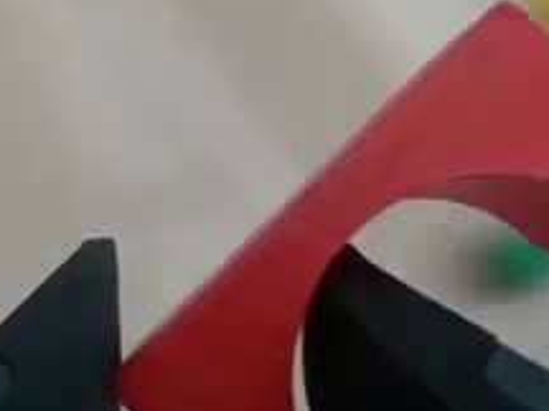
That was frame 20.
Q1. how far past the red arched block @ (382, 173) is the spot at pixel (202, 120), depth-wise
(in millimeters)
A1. By about 156 mm.

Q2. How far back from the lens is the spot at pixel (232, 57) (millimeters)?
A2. It's about 253 mm away.

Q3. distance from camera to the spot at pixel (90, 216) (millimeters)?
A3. Estimated at 234 mm.

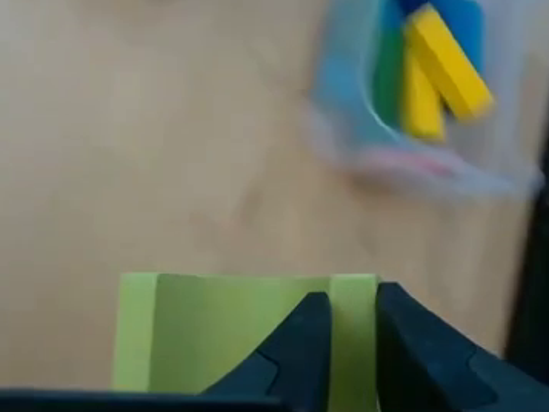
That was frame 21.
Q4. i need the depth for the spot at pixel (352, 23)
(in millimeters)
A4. Approximately 318 mm.

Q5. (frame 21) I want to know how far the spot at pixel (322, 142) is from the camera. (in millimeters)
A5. I'd say 344 mm.

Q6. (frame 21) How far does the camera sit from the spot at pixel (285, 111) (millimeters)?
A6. The camera is 336 mm from the spot at pixel (285, 111).

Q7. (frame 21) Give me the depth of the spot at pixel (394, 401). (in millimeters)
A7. The camera is 79 mm from the spot at pixel (394, 401).

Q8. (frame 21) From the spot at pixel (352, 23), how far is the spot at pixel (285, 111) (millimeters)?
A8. I'd say 70 mm.

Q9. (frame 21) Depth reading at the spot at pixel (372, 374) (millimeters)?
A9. Roughly 95 mm.

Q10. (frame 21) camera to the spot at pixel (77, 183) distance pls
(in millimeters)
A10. Roughly 271 mm.

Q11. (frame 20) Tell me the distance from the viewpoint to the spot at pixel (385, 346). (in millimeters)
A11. It's roughly 79 mm from the lens.

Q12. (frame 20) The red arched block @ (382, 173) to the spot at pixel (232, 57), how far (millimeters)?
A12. The distance is about 170 mm.

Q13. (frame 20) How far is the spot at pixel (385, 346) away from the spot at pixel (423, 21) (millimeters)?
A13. That's roughly 197 mm.

